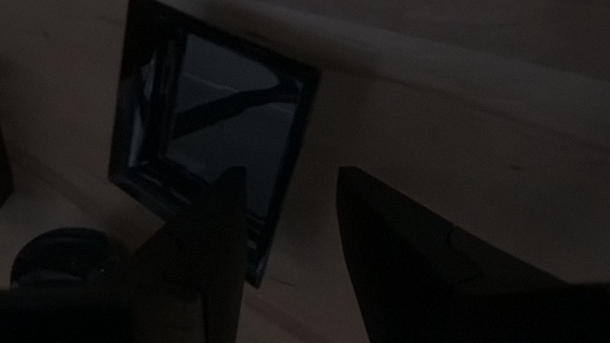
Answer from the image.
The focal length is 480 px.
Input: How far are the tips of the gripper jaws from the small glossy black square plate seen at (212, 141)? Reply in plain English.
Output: From the fingertips, the distance to the small glossy black square plate seen at (212, 141) comes to 1.4 in.
